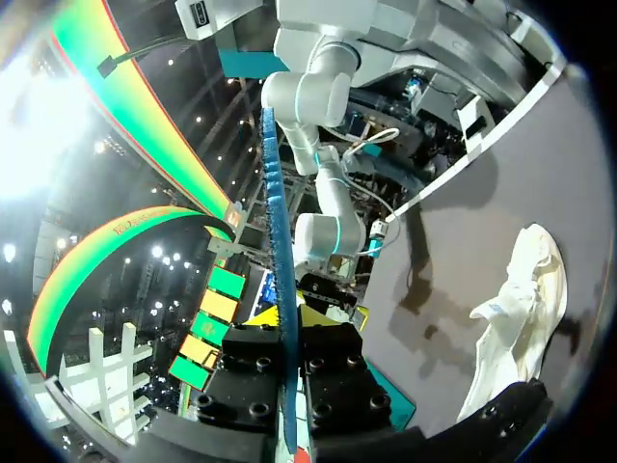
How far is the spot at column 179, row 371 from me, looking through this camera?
Somewhere near 450.8 cm.
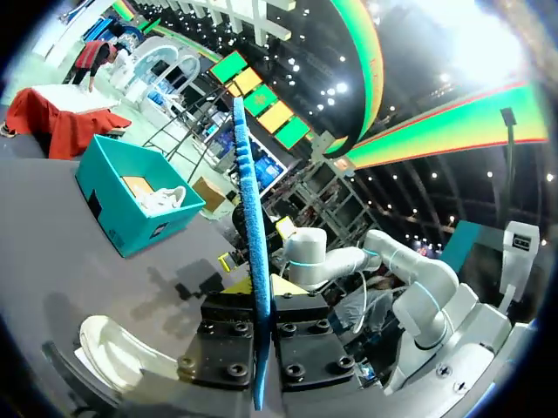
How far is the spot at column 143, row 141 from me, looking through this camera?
Somewhere near 278.6 cm.
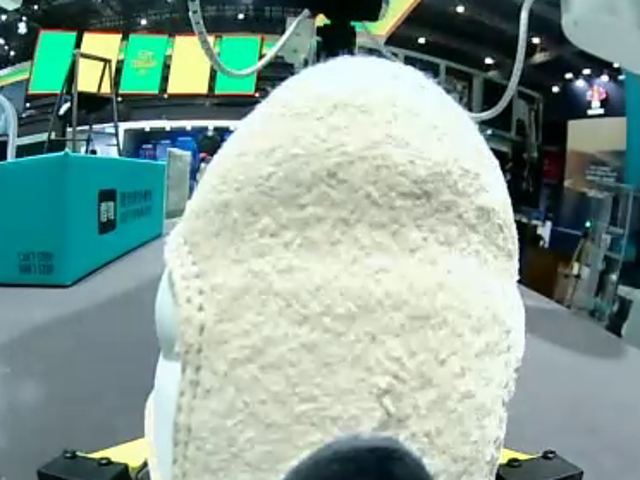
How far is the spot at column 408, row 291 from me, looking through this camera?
Somewhere near 5.5 cm.
